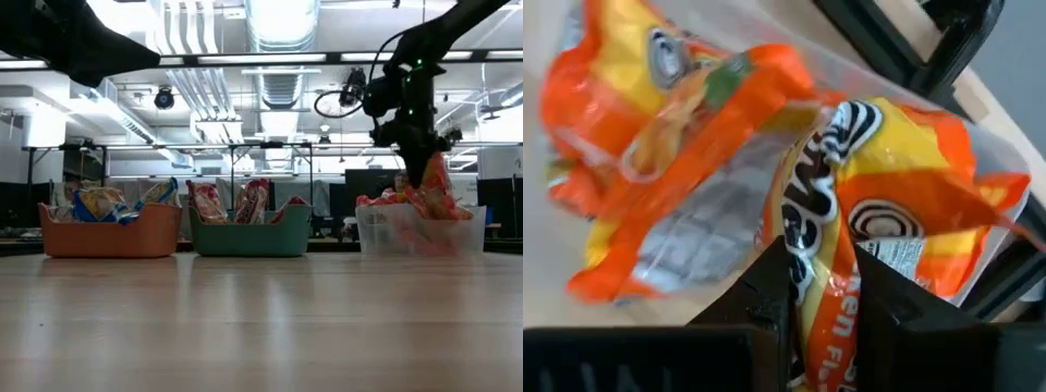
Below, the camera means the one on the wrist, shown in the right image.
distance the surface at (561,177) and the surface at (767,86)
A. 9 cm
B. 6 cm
A.

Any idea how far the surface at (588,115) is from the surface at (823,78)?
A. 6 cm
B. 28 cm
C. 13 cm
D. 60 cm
C.

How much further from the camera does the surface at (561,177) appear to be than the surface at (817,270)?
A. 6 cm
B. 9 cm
A.

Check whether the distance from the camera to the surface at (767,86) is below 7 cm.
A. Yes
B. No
B.

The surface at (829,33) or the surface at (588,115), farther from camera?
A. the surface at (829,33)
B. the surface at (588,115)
A.

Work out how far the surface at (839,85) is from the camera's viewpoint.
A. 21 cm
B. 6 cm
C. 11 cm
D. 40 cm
A.

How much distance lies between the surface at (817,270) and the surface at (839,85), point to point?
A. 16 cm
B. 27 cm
A.

